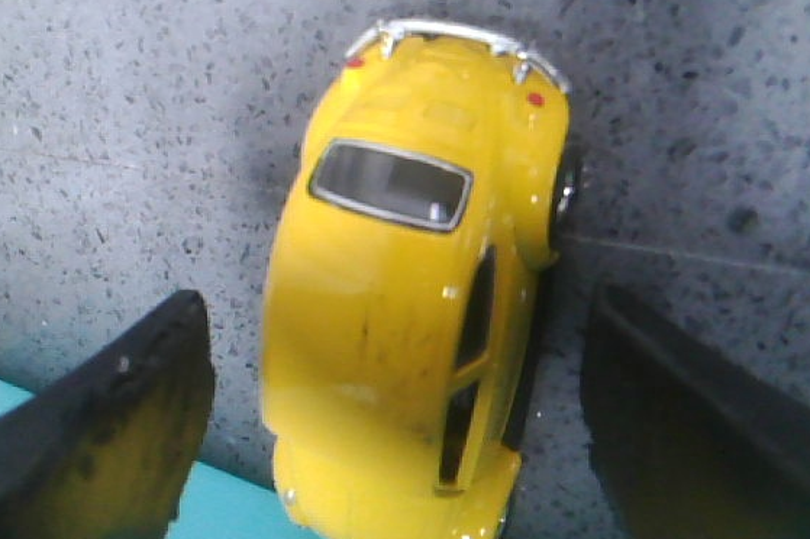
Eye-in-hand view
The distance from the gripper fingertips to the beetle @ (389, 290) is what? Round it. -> Approximately 2 cm.
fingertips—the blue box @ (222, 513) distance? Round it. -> Distance is 8 cm.
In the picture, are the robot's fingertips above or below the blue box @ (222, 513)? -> The robot's fingertips appear above the blue box @ (222, 513) in the picture.
